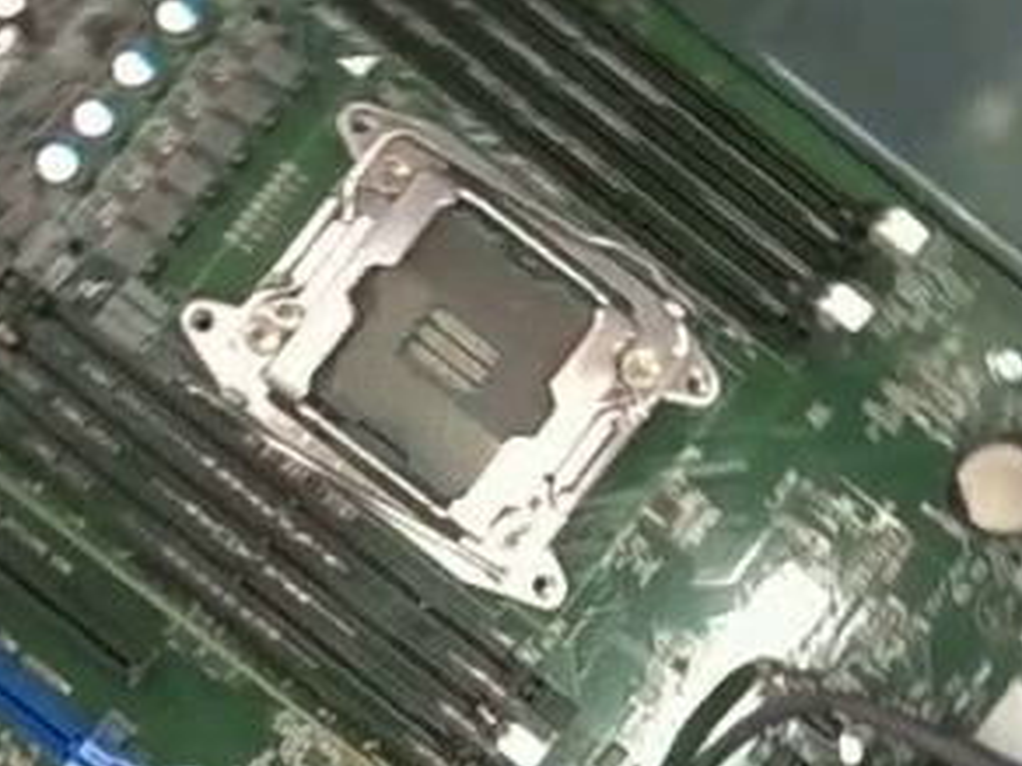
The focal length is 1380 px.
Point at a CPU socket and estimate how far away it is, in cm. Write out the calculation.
Location: (456, 355)
Edge pixels: (301, 233), (608, 466)
Size in the image = sqrt((608 - 301)^2 + (466 - 233)^2) = 385 px
Physical size: about 8.4 cm
Distance from the camera = focal length * physical size / size in the image = 1380 * 8.4 / 385 = 30.1 cm
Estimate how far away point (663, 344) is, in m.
0.302
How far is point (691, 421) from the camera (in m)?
0.304
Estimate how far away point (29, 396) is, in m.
0.298
